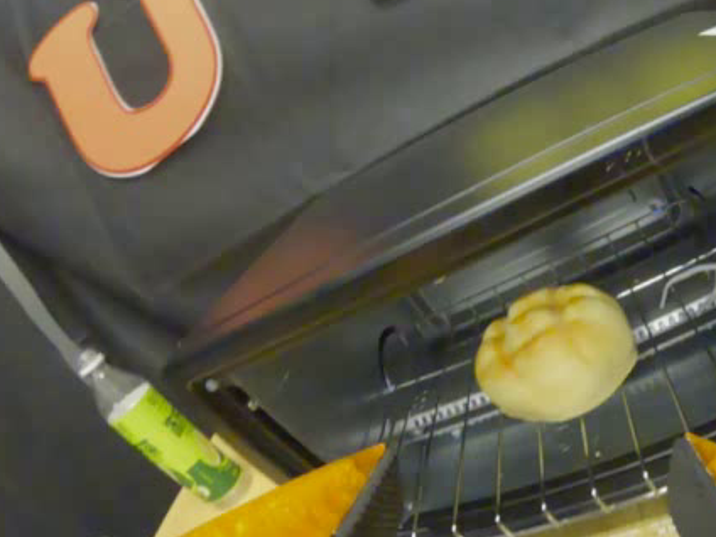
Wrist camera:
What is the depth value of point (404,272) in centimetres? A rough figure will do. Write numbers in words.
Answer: Seventeen centimetres.
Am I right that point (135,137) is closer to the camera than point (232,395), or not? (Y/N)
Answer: N.
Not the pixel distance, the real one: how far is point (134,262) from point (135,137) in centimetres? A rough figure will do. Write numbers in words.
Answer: Eighteen centimetres.
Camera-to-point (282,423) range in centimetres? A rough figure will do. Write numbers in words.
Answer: Twenty-five centimetres.
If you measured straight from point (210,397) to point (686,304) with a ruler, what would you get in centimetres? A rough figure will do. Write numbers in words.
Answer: Twenty-five centimetres.
